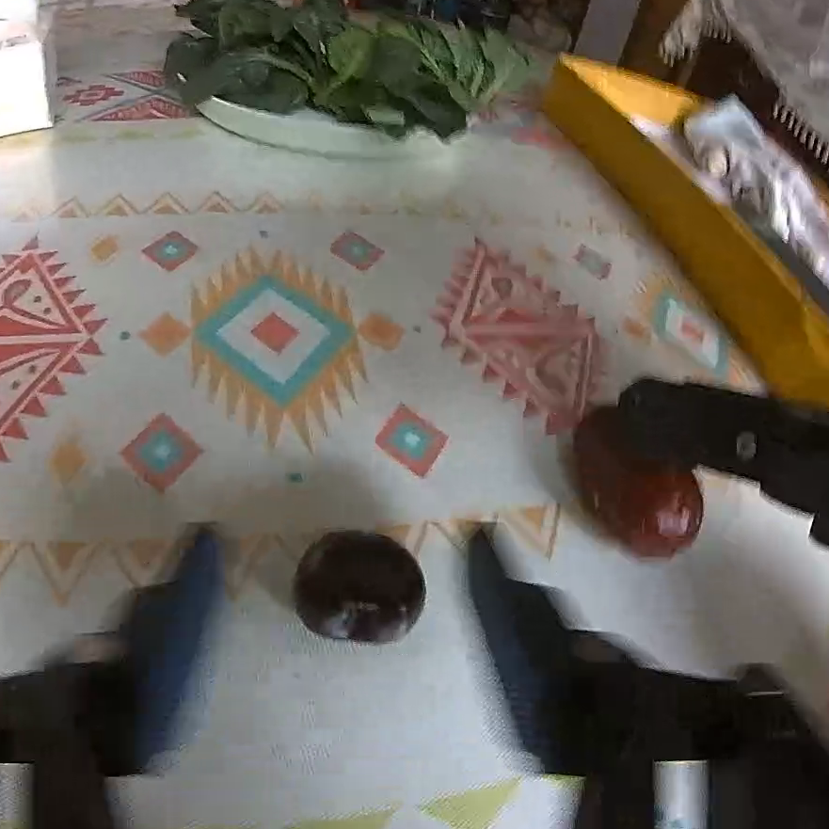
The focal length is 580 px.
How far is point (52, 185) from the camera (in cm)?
22.3
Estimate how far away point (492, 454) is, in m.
0.166
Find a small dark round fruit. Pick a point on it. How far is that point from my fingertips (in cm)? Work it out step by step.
Where the fingertips would meet: at (342, 535), depth ≈ 13.1 cm
Small dark round fruit: at (358, 584), depth ≈ 11.2 cm
Forward = object depth - fingertip depth = 11.2 - 13.1 = -1.9 cm
Right of the fingertips ≈ 0.3 cm
Down from the fingertips ≈ 0.5 cm
Total distance = √(forward² + right² + down²) = √((-1.9)² + 0.3² + 0.5²) = 2.0 cm
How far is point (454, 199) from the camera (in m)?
0.259
